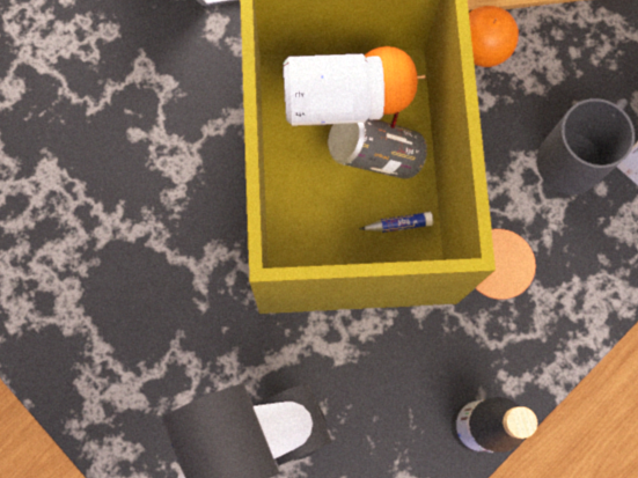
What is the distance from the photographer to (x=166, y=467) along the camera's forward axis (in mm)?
1021

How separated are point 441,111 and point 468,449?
0.432 metres

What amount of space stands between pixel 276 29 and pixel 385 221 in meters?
0.293

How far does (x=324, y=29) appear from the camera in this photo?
1092mm

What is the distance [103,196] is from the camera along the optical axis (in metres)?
1.103

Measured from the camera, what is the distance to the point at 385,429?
1.038 m

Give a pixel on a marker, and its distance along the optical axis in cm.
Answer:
(401, 222), 108.2 cm

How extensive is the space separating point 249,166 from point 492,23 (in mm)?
426

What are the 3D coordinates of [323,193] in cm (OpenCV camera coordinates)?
(0.6, -6.1, 110.8)

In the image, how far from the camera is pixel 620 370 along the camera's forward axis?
1750mm

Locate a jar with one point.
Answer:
(334, 89)

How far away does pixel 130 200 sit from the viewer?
3.617ft

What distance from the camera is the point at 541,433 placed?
1715 mm

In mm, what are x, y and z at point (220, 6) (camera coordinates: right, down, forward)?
(-141, -333, 1175)

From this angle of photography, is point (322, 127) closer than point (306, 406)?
No

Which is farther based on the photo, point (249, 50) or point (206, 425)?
point (249, 50)

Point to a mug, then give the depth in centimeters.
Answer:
[591, 141], 113.3 centimeters

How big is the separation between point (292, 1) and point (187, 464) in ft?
2.144

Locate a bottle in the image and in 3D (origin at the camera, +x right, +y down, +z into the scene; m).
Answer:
(492,425), at (0.185, 0.199, 0.872)

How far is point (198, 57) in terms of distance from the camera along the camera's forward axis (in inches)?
45.48
